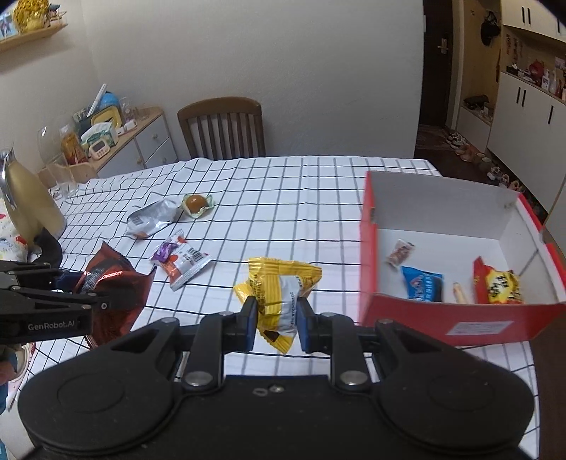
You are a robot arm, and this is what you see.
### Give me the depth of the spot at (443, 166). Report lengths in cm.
192.3

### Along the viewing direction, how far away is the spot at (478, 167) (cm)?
184.0

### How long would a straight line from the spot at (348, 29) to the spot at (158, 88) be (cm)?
93.6

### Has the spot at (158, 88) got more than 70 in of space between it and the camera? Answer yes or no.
no

